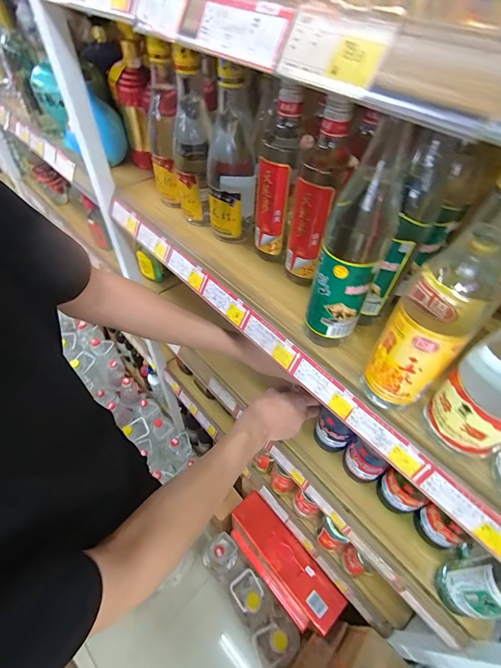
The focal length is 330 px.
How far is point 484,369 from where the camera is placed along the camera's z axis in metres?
0.32

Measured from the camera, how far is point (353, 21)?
0.622ft

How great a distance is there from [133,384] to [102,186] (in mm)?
1092

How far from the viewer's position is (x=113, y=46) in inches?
27.45

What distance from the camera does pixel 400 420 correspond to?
35.4 centimetres

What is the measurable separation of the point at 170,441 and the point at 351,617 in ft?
2.82

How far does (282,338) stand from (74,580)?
0.31 metres

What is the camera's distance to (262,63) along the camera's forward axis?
230 millimetres

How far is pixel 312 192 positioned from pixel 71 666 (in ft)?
4.95

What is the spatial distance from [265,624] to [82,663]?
2.001 ft

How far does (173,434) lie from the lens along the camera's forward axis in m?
1.41

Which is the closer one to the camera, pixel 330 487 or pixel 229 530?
pixel 330 487

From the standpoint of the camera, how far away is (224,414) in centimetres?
98.9

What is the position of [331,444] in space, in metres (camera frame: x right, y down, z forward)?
(0.146, 0.200, 0.600)

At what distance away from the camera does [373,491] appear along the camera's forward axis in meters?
0.58

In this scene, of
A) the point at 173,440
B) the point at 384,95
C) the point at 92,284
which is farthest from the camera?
the point at 173,440

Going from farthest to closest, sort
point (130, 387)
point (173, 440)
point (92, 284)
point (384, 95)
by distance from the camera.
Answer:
point (130, 387) > point (173, 440) > point (92, 284) > point (384, 95)

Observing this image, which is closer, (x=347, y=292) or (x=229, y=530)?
(x=347, y=292)

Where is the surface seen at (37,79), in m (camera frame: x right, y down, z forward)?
(-0.414, -0.496, 0.644)

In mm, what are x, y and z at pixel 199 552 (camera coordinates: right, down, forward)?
(-195, 836, 1265)

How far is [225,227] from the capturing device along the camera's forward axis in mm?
524

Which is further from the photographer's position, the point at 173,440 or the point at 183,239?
the point at 173,440

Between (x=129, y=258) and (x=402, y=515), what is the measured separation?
2.410ft
